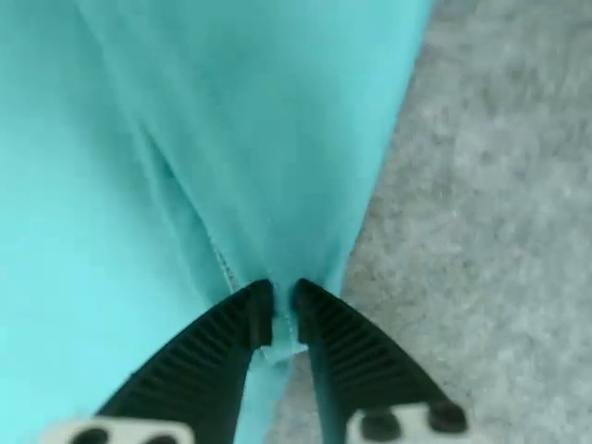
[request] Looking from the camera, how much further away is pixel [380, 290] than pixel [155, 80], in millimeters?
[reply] 26
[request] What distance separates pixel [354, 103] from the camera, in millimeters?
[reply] 117
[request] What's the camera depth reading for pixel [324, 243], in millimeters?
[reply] 132
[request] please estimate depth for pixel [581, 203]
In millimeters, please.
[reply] 135
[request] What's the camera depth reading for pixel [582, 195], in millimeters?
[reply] 134
